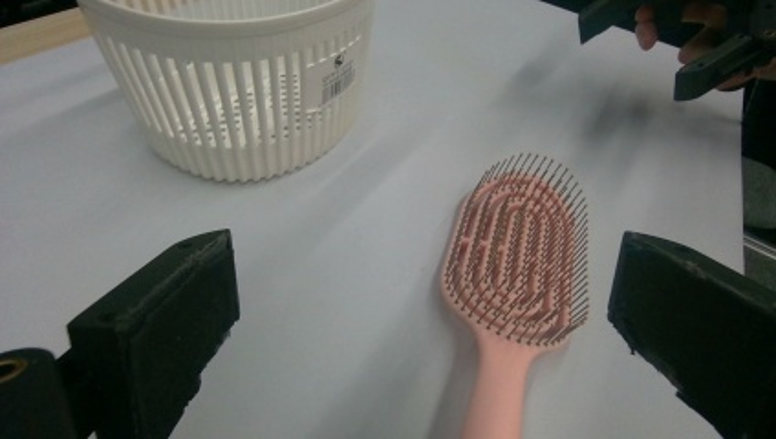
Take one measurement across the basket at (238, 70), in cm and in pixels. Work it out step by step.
Real span ≈ 13.0 cm
Edges: (121, 90), (359, 90)
Span in pixels = 359 − 121 = 238 px
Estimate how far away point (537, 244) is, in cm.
22.8
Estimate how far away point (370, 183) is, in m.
0.26
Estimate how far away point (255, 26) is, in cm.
16.7
